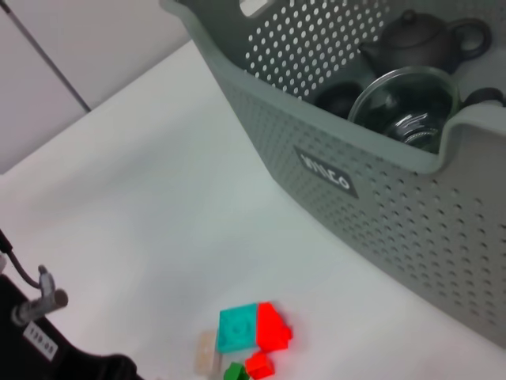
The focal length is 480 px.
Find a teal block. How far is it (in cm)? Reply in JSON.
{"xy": [238, 321], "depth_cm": 35.6}
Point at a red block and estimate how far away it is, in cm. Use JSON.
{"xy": [273, 332], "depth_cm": 33.3}
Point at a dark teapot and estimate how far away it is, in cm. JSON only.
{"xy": [419, 39], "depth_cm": 42.8}
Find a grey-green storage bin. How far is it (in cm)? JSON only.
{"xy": [422, 214], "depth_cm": 23.0}
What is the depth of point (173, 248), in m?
0.452
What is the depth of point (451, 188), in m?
0.197
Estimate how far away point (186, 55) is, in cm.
72.5
